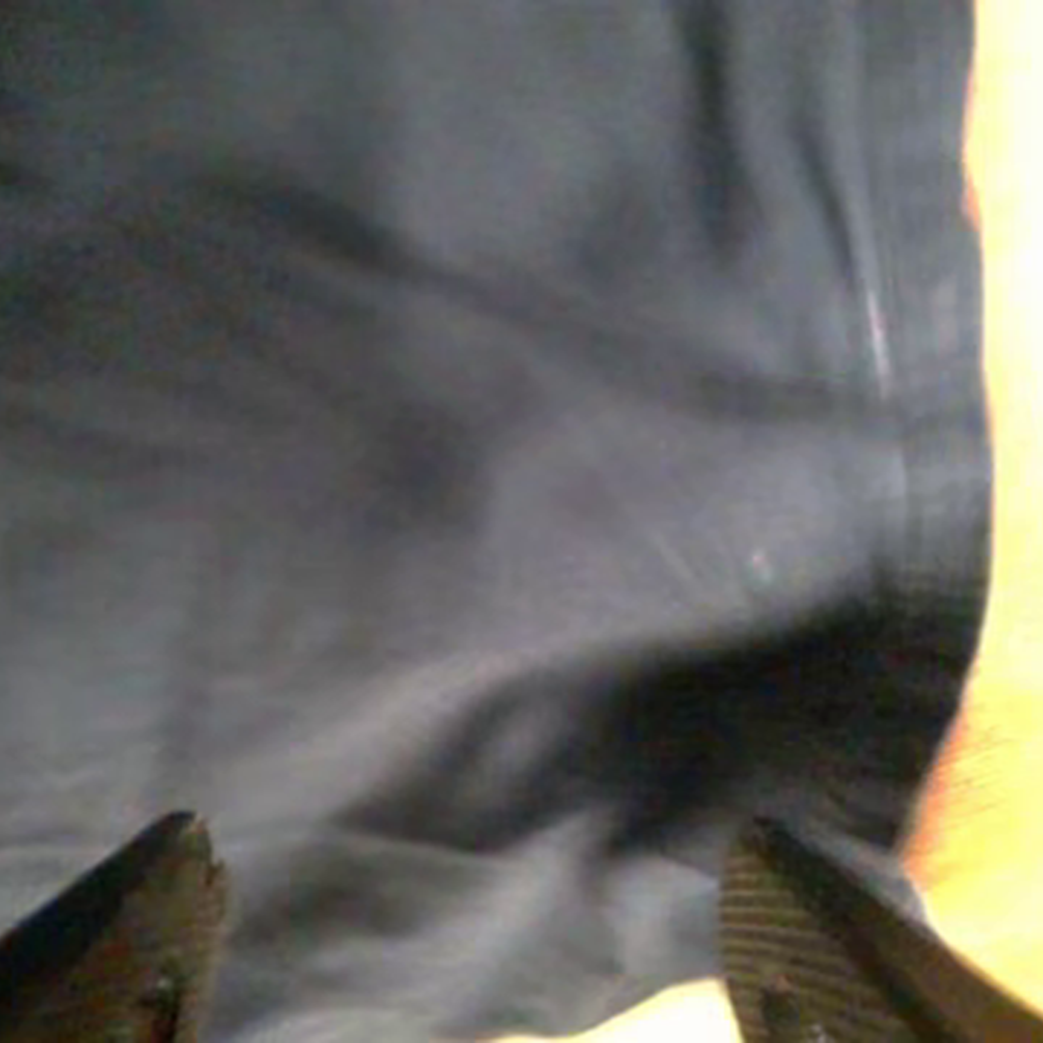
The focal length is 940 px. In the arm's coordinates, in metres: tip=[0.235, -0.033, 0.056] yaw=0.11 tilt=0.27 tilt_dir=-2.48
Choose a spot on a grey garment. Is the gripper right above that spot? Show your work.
Grey garment: pixel (265, 407)
Going straight down, the gripper lands at: (569, 503)
Error right in the image ~ -0.052 m
Error up in the image ~ 0.011 m
Image right, in the arm's axes = (cos(yaw), sin(yaw)) = (cos(0.11), sin(0.11)) = (0.994, 0.110)
Image up, in the arm's axes = (-sin(yaw), cos(yaw)) = (-0.110, 0.994)
Move = error right * image right + error up * image up = -0.052 * (0.994, 0.110) + 0.011 * (-0.110, 0.994) = (-0.053, 0.005) m
New position = tip + move = (0.235, -0.033) + (-0.053, 0.005) = (0.182, -0.028) m
Distance to move = sqrt((-0.053)**2 + 0.005**2) = 0.053 m
Lined up (within 0.02 m)? 0.053 >= 0.02, so no
